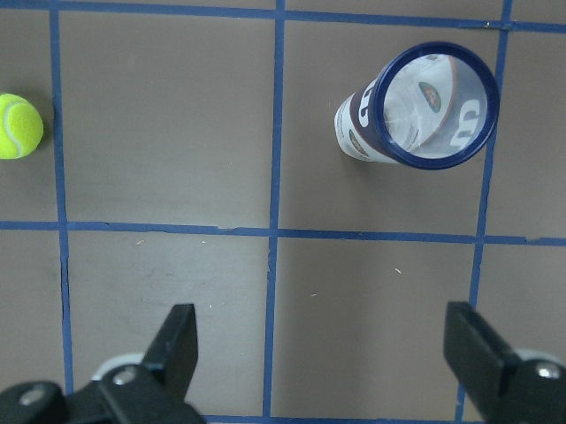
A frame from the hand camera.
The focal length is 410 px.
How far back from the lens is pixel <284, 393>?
About 50.1 cm.
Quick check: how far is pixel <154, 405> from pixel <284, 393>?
About 45.5 cm.
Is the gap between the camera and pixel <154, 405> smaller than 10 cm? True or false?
True.
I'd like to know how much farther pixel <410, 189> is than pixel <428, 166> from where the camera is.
About 21.3 cm.
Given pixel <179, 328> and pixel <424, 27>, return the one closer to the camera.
Pixel <179, 328>.
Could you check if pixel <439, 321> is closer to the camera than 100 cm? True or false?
True.
